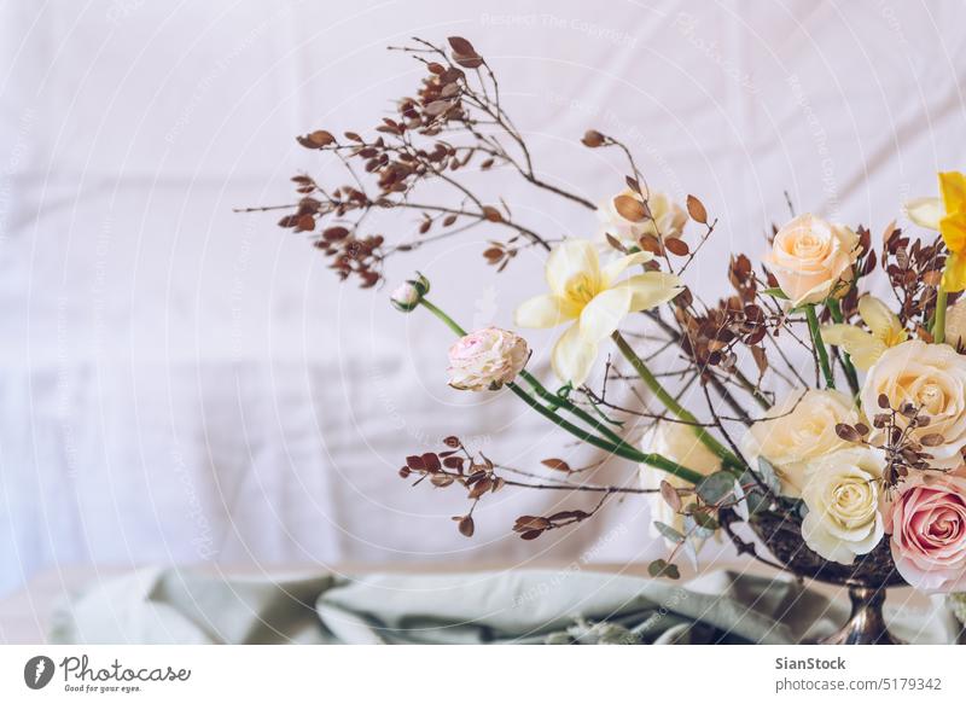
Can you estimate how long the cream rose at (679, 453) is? 7.5 centimetres
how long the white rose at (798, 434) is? 7.3 centimetres
